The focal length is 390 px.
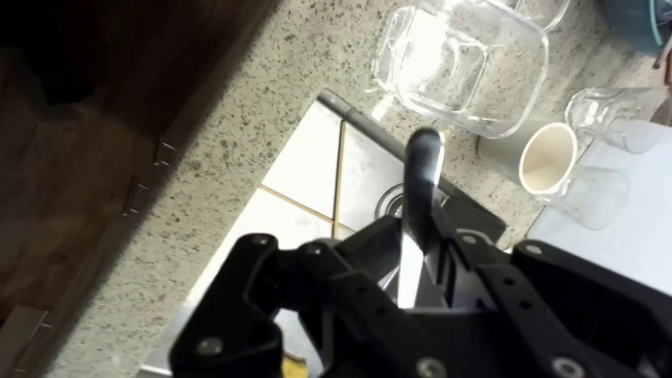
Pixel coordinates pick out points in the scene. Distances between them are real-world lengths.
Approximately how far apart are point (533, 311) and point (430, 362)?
0.101 feet

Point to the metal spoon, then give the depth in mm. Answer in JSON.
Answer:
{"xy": [421, 184], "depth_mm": 142}

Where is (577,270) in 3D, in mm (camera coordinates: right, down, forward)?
(69, 23, 111)

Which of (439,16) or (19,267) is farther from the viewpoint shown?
(19,267)

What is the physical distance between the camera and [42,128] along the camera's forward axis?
3.391ft

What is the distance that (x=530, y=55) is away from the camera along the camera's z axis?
1.710ft

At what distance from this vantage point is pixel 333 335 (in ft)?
0.32

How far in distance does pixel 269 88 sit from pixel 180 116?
673mm

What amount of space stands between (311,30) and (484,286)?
37.2cm

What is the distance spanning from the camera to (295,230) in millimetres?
655

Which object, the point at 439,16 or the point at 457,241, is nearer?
the point at 457,241

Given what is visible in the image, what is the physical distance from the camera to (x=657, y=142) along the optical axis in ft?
1.78

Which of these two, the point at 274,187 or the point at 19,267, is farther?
the point at 19,267

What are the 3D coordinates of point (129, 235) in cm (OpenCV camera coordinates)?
(-22.3, 4.9, 41.2)

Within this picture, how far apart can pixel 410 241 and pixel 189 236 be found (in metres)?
0.34

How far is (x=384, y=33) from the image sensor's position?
438mm

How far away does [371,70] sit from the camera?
17.58 inches

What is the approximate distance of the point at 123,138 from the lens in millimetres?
1111
